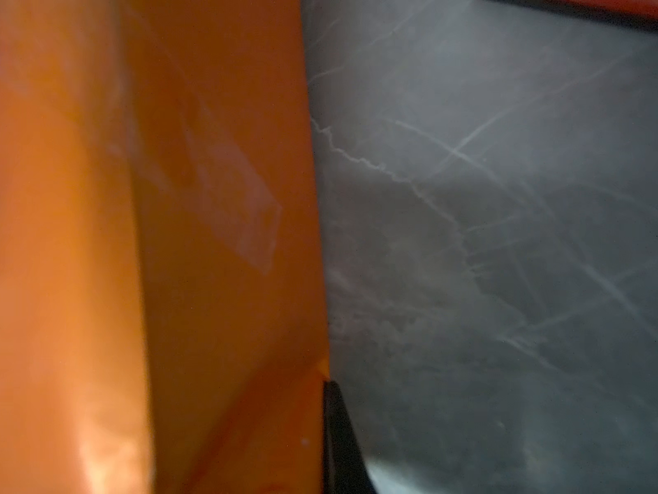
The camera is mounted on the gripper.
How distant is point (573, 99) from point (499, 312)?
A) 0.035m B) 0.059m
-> B
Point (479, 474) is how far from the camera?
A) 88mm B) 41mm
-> A
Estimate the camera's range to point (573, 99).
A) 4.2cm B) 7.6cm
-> B
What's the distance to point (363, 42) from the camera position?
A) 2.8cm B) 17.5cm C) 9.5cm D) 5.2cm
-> C
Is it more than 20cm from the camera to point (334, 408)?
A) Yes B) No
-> B
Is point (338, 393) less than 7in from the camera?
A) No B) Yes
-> B
